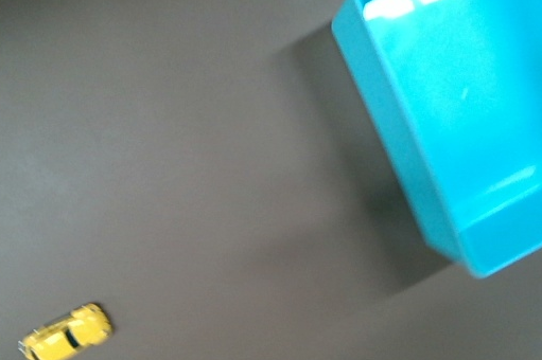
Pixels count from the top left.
How wide should I open the fingers to get around the yellow beetle car seen at 57,341?
5.2 cm.
Tell me the distance from the viewpoint to the yellow beetle car seen at 57,341.
48.0 cm.
How long is the yellow beetle car seen at 57,341 in actual size?
11.2 cm.
